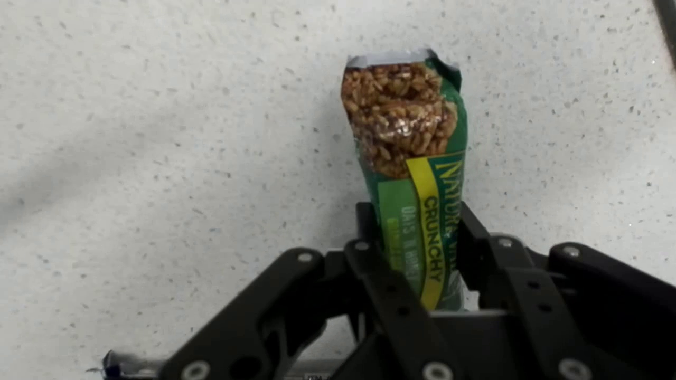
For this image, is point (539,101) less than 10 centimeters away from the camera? No
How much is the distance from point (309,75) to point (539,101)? Best guess: 10.8 centimeters.
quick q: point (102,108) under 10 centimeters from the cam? No
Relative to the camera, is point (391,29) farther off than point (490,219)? No
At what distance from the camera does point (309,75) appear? I'd estimate 16.6 centimeters.
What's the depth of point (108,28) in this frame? Depth: 15.2 centimeters.
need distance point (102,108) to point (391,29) Somewhere around 12.6 centimeters.
